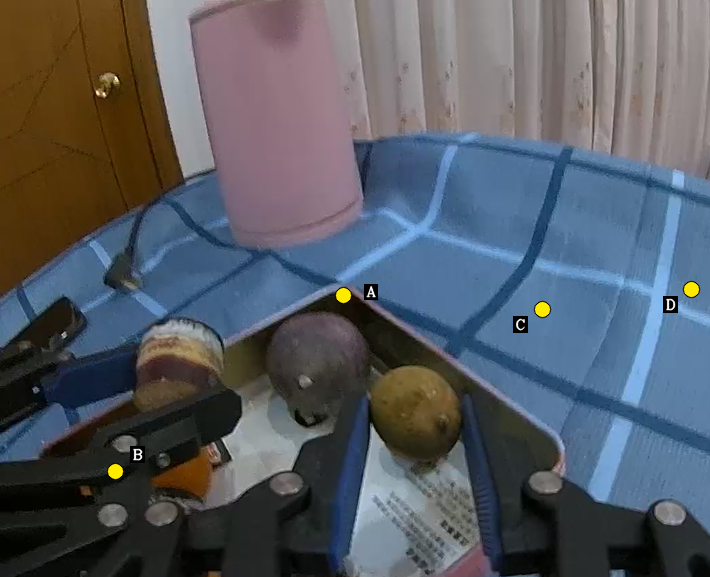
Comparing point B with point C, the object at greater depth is point C.
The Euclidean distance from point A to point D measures twenty-four centimetres.
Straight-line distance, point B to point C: twenty-five centimetres.
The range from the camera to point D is twenty-two centimetres.
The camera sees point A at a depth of twenty-two centimetres.
